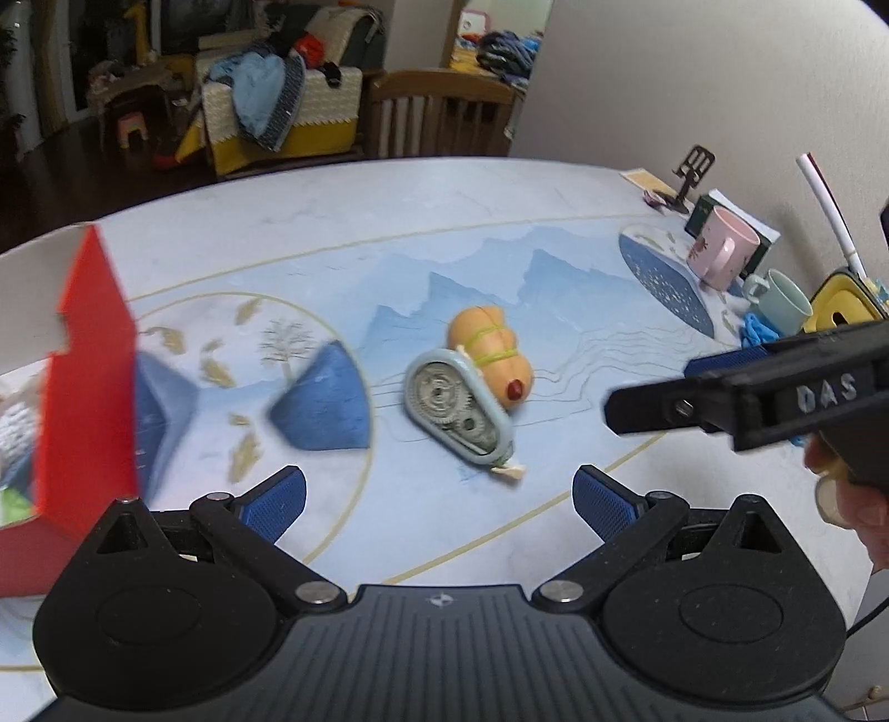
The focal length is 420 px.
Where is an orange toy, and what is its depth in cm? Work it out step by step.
Position in the image: (492, 356)
Edge pixels: (460, 311), (531, 390)
Apparent size = √((531 - 460)² + (390 - 311)²) = 106 px
True size ≈ 7.3 cm
Distance from the camera = focal length · true size / apparent size = 420 · 7.3 / 106 = 28.9 cm
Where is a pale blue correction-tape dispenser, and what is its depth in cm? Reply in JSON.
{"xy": [456, 414], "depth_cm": 25.7}
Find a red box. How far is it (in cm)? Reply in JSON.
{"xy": [89, 389], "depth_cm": 16.8}
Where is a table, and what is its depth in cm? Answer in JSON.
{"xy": [389, 211], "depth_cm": 43.4}
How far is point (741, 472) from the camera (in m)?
0.295
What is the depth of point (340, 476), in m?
0.244
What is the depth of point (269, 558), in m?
0.070
